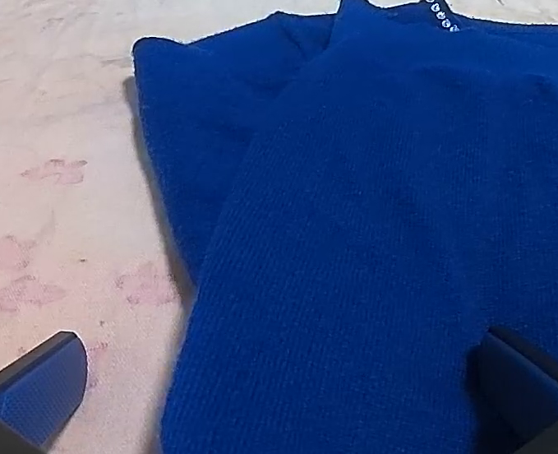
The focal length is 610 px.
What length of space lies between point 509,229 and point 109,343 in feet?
0.38

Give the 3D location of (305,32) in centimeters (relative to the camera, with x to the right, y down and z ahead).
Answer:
(1.2, -9.2, 28.1)

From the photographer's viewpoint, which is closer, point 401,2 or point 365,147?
point 365,147

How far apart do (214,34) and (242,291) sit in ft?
0.62

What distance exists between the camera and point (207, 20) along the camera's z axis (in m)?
0.32

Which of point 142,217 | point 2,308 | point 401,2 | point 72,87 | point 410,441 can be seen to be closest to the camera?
point 410,441

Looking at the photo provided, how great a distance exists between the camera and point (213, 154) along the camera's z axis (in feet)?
0.67

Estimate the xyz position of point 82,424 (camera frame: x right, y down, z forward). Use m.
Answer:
(-0.046, 0.047, 0.134)

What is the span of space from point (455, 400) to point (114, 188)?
130 millimetres

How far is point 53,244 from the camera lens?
18.1 centimetres

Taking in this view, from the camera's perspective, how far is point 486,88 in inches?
8.68

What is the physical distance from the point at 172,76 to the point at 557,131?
0.15 metres

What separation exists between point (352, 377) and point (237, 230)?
0.172 feet

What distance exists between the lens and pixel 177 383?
0.419 ft

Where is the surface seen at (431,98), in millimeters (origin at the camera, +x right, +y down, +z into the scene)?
(56, -47, 216)

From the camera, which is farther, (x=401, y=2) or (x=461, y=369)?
(x=401, y=2)

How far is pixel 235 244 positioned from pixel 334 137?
56 mm

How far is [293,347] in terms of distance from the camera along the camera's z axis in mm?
138

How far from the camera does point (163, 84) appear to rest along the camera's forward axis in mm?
235

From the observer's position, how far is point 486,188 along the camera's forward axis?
0.18m

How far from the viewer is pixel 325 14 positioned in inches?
12.01

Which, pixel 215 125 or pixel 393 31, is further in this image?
pixel 393 31

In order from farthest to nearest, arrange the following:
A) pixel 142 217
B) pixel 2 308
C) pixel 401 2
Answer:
1. pixel 401 2
2. pixel 142 217
3. pixel 2 308
